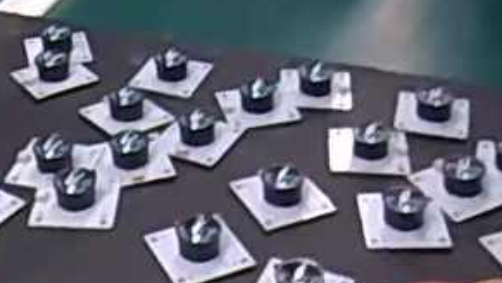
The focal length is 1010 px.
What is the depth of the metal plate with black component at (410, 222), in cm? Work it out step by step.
Opposite edges: (360, 219), (445, 218)
Actual size ≈ 4.4 cm
Apparent size = sqrt((445 - 360)^2 + (219 - 218)^2) = 85 px
Distance from the camera = focal length * actual size / apparent size = 1010 * 4.4 / 85 = 52.3 cm
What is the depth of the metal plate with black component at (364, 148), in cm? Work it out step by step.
Opposite edges: (327, 148), (407, 148)
Actual size ≈ 4.6 cm
Apparent size = 407 - 327 = 80 px
Distance from the camera = focal length * actual size / apparent size = 1010 * 4.6 / 80 = 58.1 cm
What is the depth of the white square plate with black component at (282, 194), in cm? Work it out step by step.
Opposite edges: (229, 183), (336, 211)
Actual size ≈ 6.0 cm
Apparent size = sqrt((336 - 229)^2 + (211 - 183)^2) = 111 px
Distance from the camera = focal length * actual size / apparent size = 1010 * 6.0 / 111 = 54.6 cm
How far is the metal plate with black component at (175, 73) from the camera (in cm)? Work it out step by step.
Opposite edges: (128, 84), (213, 64)
Actual size ≈ 5.7 cm
Apparent size = sqrt((213 - 128)^2 + (84 - 64)^2) = 87 px
Distance from the camera = focal length * actual size / apparent size = 1010 * 5.7 / 87 = 66.2 cm
